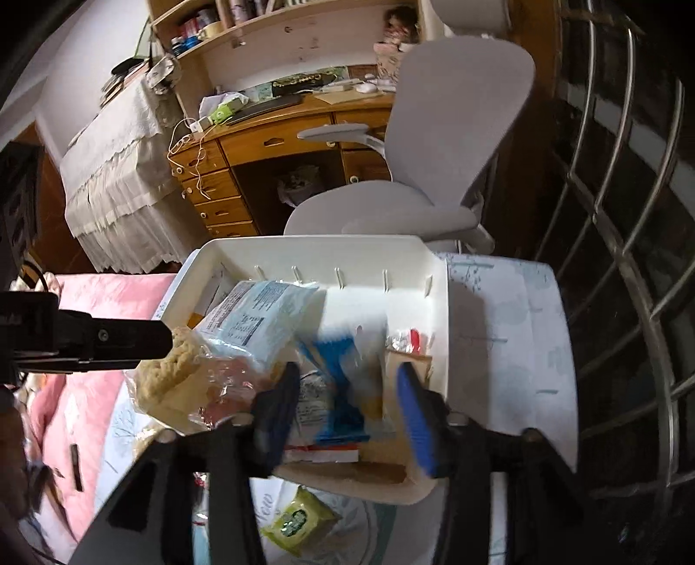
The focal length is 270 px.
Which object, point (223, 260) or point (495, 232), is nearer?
point (223, 260)

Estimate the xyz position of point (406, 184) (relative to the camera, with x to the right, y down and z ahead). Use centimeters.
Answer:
(17.5, -34.6, 73.7)

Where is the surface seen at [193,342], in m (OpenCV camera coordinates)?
(-0.160, 0.044, 0.240)

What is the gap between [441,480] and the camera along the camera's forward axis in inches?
7.74

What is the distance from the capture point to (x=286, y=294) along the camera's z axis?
30.8 cm

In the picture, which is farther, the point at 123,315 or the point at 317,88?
the point at 317,88

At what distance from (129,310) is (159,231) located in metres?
0.846

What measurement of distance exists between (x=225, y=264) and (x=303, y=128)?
704 millimetres

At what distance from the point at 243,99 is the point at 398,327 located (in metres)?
1.253

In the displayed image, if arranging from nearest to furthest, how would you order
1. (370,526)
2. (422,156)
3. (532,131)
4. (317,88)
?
(370,526)
(532,131)
(422,156)
(317,88)

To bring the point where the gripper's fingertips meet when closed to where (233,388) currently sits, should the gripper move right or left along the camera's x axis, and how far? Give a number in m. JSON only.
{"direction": "left", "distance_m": 0.111}

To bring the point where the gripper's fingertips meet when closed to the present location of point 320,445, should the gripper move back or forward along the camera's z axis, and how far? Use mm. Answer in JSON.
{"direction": "forward", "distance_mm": 60}

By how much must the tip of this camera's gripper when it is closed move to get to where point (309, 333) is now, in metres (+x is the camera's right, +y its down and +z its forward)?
(-0.047, 0.003, 0.180)

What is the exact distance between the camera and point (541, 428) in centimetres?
20.1

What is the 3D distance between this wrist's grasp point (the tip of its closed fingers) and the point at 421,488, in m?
0.098

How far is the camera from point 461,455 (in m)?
0.060

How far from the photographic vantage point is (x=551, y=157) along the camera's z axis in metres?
0.408

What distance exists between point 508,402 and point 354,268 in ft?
0.758

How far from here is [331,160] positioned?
125.5cm

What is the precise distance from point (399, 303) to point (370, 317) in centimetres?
3.9

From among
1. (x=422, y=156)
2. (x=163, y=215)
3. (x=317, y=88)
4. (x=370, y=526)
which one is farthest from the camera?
(x=163, y=215)

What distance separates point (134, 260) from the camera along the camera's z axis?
131.1 centimetres

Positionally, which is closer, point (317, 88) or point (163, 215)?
point (317, 88)

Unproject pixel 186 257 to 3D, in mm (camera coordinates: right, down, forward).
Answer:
(-912, -236, 1296)

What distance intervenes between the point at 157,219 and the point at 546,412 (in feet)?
5.163

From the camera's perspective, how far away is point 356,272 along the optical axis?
0.319 m

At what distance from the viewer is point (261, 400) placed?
8.9 cm
